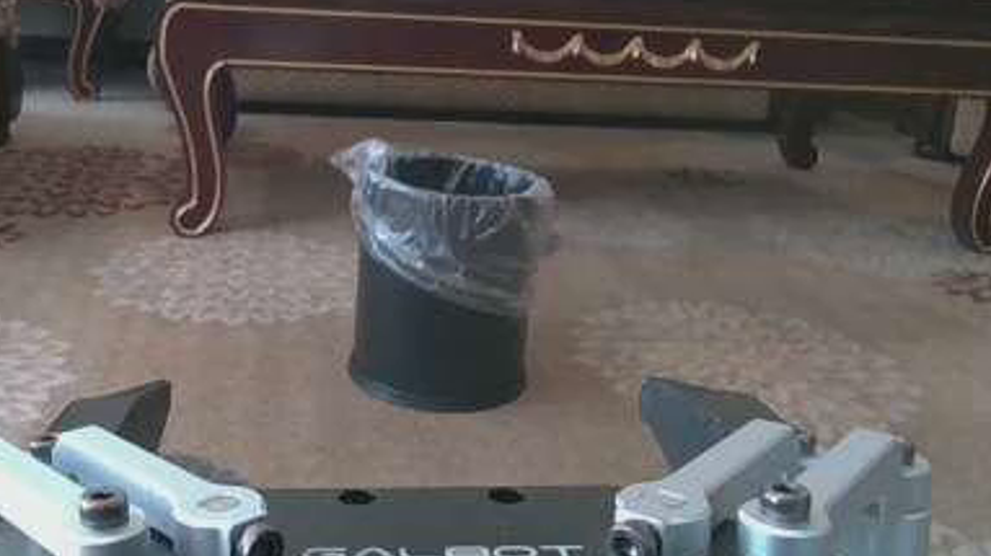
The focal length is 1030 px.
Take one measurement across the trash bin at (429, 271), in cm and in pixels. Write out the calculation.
Physical size ≈ 33.0 cm
Edge pixels: (406, 403), (450, 156)
Size in the image = √((450 - 406)² + (403 - 156)²) = 251 px
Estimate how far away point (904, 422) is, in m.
1.24
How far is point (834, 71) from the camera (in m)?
1.86
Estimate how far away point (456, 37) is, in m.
1.78
